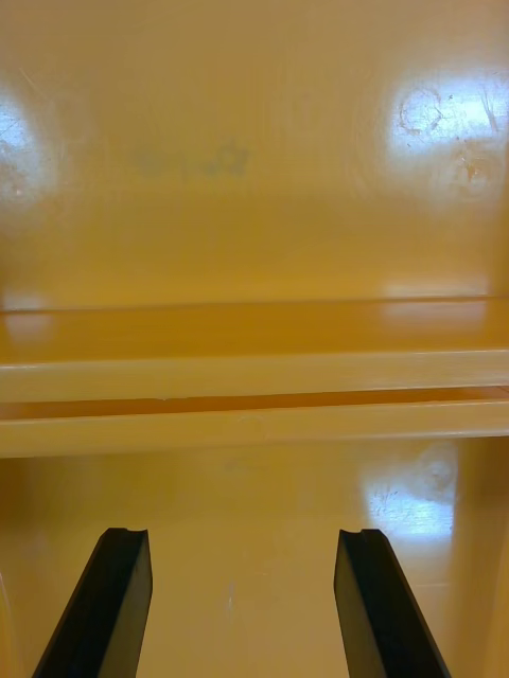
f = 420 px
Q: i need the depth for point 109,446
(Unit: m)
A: The depth is 0.152 m.
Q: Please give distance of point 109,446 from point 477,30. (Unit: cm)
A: They're about 22.4 cm apart.
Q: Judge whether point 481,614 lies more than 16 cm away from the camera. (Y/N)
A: Y
